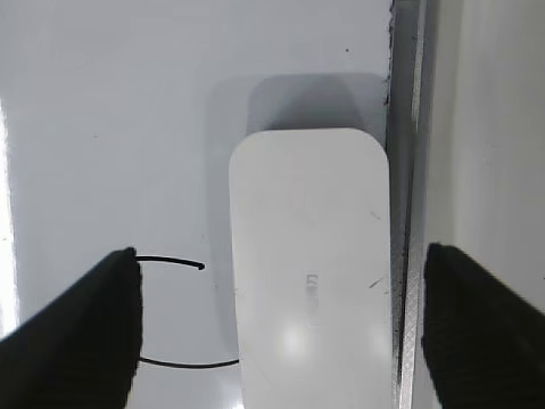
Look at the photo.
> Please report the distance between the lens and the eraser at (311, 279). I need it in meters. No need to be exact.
0.21m
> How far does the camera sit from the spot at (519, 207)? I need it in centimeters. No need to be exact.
24cm
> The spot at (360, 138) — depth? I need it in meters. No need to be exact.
0.20m
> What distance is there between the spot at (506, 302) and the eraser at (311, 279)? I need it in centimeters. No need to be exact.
12cm
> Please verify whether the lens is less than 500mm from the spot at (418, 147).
yes
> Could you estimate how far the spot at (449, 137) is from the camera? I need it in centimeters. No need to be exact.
23cm
